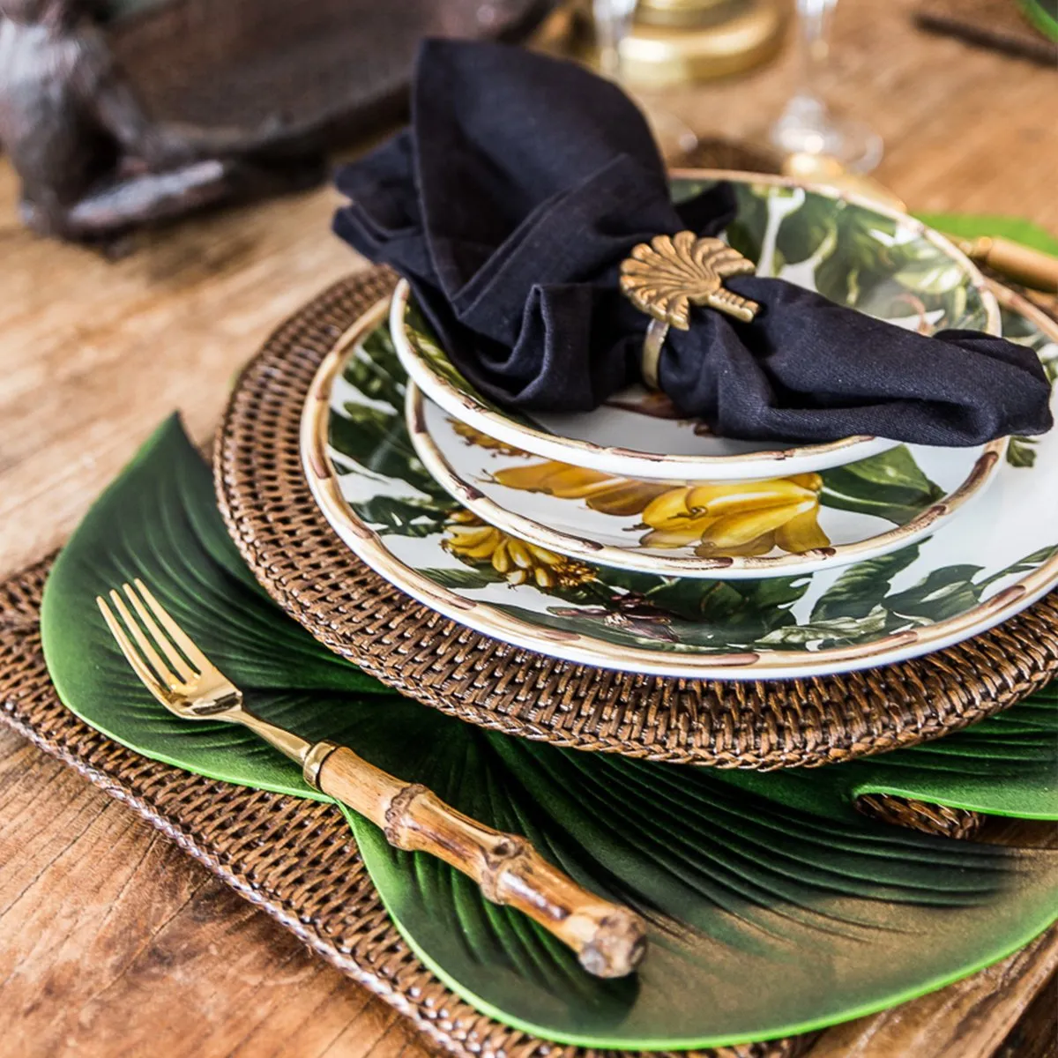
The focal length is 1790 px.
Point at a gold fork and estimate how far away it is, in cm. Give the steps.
Pixel: (379, 792)
Endpoints: (100, 605), (641, 957)
Span in the image = √((641 - 100)² + (957 - 605)²) = 645 px
Physical span ≈ 18.7 cm
Depth = focal length × physical span / span in the image = 1790 × 18.7 / 645 = 51.9 cm
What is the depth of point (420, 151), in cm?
67.0
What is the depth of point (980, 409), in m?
0.544
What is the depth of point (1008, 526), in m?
0.569
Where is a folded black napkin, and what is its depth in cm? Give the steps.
Pixel: (562, 242)
Endpoints: (366, 157), (1038, 432)
Span in the image = √((1038 - 366)² + (432 - 157)²) = 726 px
Physical span ≈ 25.1 cm
Depth = focal length × physical span / span in the image = 1790 × 25.1 / 726 = 61.9 cm
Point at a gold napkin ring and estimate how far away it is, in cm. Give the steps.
Pixel: (681, 286)
Endpoints: (641, 365), (728, 245)
Span in the image = √((728 - 641)² + (365 - 245)²) = 148 px
Physical span ≈ 5.1 cm
Depth = focal length × physical span / span in the image = 1790 × 5.1 / 148 = 61.7 cm
